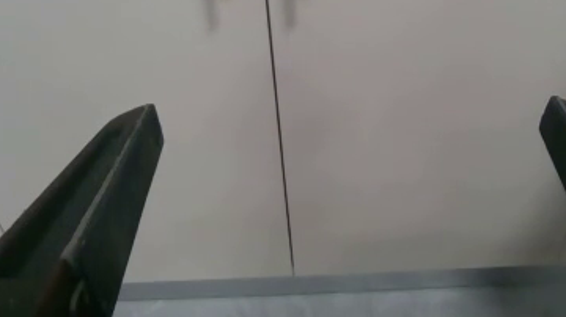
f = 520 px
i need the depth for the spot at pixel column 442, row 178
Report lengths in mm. 667 mm.
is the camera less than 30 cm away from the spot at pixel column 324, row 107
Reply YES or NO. NO.
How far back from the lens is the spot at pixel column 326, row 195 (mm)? 692 mm.
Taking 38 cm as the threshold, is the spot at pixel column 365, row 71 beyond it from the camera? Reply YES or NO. YES.
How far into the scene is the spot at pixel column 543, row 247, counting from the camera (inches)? 29.4 in.
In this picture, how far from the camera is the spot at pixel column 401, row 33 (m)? 0.541 m.
